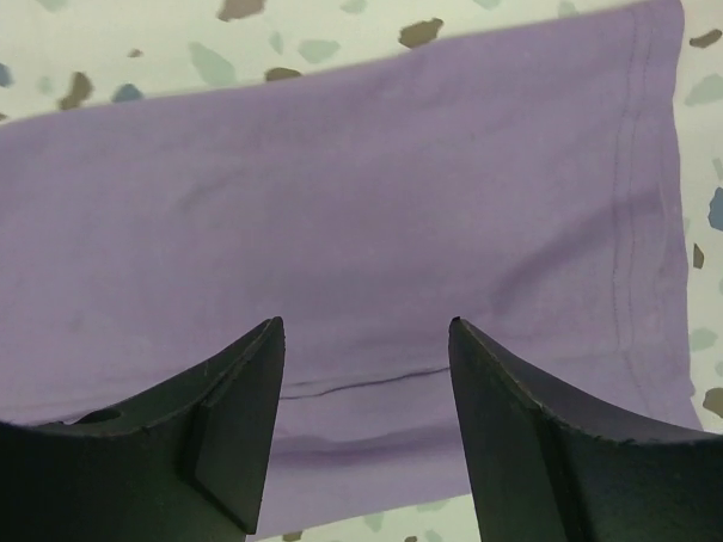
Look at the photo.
Question: Out of pixel x=432, y=521 and pixel x=176, y=134, which is closer in?
Answer: Pixel x=176, y=134

Question: What's the depth to pixel x=184, y=140 in cm?
Answer: Approx. 21.1 centimetres

Question: is pixel x=196, y=277 further away than 43 centimetres from cam
Answer: No

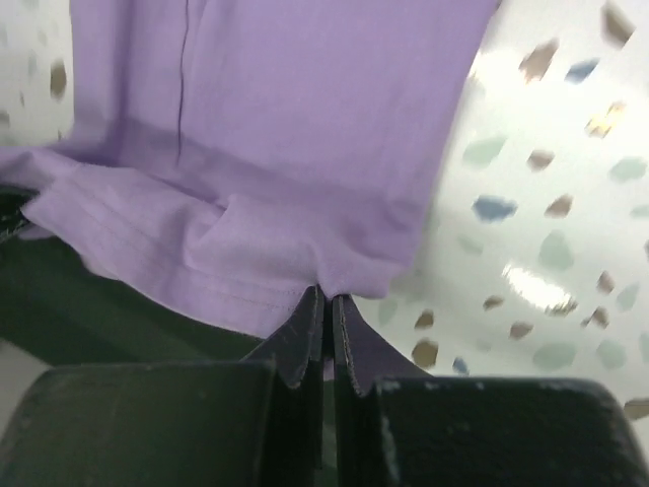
Question: What's the depth to pixel x=157, y=49 in cm?
Answer: Approx. 21.4 centimetres

Question: is pixel x=534, y=224 further away than 40 centimetres from cam
Answer: No

